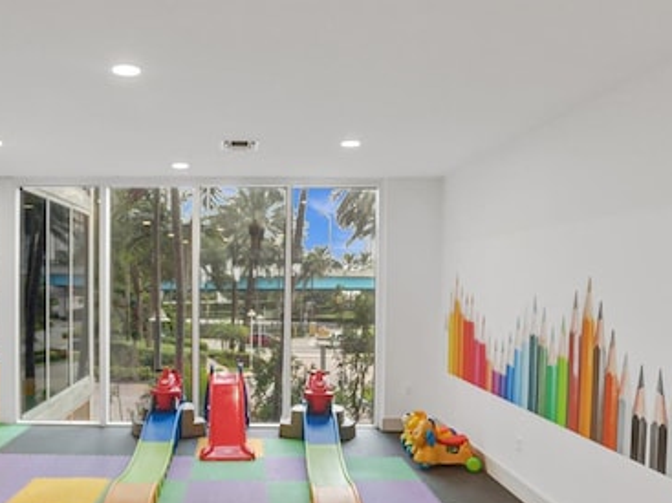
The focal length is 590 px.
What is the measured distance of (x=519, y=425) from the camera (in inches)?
175

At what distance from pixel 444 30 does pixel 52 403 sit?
5.66 m

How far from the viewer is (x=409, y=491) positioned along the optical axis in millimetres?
4376

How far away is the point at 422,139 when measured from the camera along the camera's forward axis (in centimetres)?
459

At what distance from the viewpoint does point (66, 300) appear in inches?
243

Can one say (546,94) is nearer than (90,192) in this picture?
Yes

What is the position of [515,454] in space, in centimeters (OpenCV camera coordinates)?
(130, 150, 447)

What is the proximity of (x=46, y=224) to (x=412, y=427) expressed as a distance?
4336 millimetres

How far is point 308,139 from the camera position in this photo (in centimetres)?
448

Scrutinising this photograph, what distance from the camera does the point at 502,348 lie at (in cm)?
476

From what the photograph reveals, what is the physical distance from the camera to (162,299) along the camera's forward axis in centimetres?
599

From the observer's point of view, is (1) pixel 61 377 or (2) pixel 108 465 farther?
(1) pixel 61 377

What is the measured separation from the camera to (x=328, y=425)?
5361 mm

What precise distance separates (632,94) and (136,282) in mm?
4594

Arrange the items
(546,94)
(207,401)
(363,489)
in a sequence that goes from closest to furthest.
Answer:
(546,94), (363,489), (207,401)

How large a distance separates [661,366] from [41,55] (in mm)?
3341

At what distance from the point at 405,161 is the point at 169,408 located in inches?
122

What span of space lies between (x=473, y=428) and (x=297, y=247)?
96.0 inches

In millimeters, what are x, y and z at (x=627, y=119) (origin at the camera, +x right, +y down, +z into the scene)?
(1493, -678, 3378)

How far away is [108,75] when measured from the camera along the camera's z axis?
9.74 ft

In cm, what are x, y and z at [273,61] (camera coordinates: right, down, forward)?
(-31, -91, 287)

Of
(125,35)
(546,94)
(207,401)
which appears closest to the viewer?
(125,35)

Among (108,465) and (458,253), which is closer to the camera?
(108,465)
